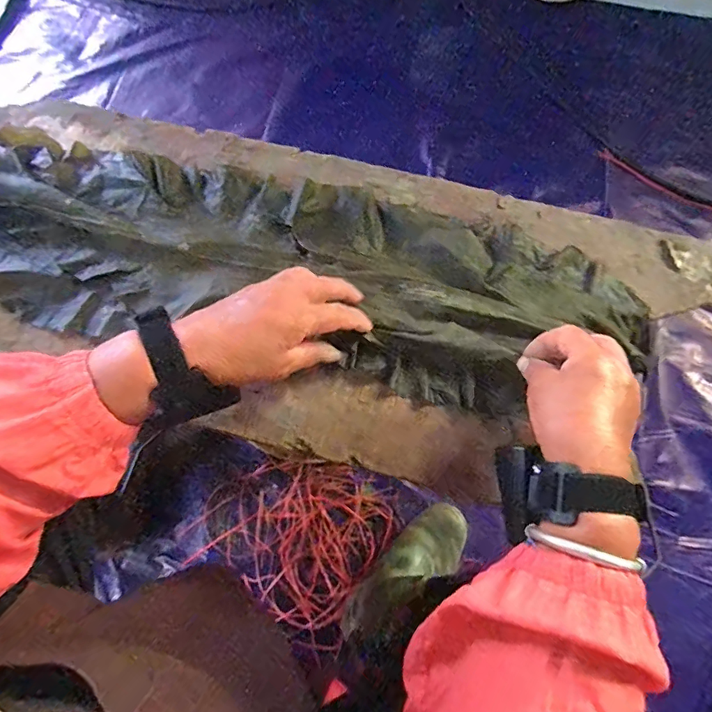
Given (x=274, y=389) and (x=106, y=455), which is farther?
(x=274, y=389)

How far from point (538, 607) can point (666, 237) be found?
1.291 feet

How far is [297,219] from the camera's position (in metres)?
0.437

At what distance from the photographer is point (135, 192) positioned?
450mm

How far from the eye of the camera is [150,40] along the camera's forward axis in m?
1.022

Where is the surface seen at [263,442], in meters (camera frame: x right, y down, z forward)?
(-0.077, 0.071, 0.397)

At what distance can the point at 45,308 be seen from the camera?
428 mm

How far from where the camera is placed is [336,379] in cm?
40.5

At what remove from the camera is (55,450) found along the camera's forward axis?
0.289 metres

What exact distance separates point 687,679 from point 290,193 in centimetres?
87.7

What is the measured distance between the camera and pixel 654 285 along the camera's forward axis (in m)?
0.433

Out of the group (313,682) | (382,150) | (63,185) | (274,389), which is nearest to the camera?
(274,389)

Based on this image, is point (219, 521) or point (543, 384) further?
point (219, 521)

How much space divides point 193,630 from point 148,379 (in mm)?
567

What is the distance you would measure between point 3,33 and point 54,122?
86.3cm

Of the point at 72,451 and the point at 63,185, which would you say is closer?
the point at 72,451

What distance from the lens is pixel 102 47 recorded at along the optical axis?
1.037 metres

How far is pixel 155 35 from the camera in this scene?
1.026 m

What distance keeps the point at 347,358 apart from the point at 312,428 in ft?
0.218

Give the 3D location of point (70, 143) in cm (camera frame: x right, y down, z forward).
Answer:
(-29.6, -22.2, 47.8)

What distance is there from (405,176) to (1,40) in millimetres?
1156

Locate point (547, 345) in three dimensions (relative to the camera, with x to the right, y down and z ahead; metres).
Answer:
(0.151, -0.010, 0.359)

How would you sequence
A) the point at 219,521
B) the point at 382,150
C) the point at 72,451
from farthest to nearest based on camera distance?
the point at 382,150 > the point at 219,521 > the point at 72,451
